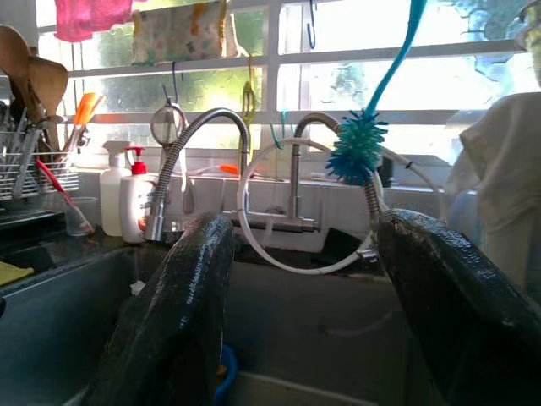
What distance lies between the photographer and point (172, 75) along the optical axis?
2.271ft

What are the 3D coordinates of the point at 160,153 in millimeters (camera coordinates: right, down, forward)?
(-228, -95, 694)

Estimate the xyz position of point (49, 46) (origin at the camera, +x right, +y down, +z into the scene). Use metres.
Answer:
(-0.527, -0.366, 0.795)

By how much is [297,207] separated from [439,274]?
0.51m

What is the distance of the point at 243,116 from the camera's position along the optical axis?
639 millimetres

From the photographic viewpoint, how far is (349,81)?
24.17 inches

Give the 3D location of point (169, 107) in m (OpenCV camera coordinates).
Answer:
(-0.201, -0.183, 0.668)

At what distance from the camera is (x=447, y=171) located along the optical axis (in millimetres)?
575

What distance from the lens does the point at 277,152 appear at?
607 mm

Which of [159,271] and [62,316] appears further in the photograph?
[62,316]

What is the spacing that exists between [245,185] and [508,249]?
15.48 inches

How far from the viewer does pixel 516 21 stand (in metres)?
0.50

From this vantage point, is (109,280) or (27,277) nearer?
(27,277)

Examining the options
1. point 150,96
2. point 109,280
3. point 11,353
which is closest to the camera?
point 11,353

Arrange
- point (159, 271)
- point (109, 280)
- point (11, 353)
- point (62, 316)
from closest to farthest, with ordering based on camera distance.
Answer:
point (159, 271) < point (11, 353) < point (62, 316) < point (109, 280)

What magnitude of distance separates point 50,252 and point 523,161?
29.07 inches

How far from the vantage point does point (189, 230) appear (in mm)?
85

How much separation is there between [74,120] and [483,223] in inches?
30.19

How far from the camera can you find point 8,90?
637 millimetres

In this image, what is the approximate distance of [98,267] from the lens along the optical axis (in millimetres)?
590

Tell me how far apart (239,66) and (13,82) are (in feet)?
1.36

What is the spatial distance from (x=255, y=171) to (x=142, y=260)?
0.941ft

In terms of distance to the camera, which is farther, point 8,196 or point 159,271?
point 8,196
